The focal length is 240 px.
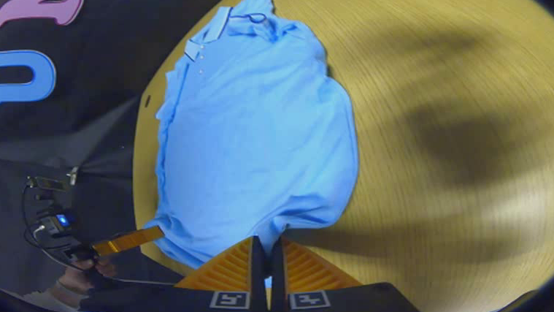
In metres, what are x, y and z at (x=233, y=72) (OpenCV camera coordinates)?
(-0.061, -0.132, 0.303)

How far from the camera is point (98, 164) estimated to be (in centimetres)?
87.9

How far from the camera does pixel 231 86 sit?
30.1cm

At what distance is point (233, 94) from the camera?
294mm

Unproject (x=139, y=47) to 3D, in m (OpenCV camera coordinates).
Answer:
(-0.421, -0.375, 0.553)

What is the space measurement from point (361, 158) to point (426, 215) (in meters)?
0.07

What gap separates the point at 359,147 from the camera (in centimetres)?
17.2

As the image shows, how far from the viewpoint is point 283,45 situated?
0.24 m

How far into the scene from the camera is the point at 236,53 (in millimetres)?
307

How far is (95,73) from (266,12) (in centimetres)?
64.0

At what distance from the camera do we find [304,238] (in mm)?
198

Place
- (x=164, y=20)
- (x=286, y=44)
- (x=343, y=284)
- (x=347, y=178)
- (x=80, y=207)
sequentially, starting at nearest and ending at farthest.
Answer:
(x=343, y=284), (x=347, y=178), (x=286, y=44), (x=164, y=20), (x=80, y=207)

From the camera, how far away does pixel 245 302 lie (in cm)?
6.6

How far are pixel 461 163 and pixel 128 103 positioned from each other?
41.59 inches

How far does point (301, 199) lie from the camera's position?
188 millimetres

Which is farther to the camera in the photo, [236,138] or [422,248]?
[236,138]

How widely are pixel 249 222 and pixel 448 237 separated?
0.610 ft

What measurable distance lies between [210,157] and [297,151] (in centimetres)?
15.7

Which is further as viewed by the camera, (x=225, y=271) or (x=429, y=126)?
(x=429, y=126)

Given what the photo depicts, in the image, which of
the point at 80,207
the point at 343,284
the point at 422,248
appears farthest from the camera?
the point at 80,207

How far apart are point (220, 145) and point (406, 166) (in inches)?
9.12

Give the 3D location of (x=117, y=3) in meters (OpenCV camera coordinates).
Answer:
(-0.389, -0.424, 0.351)

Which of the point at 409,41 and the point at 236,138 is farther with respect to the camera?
the point at 236,138
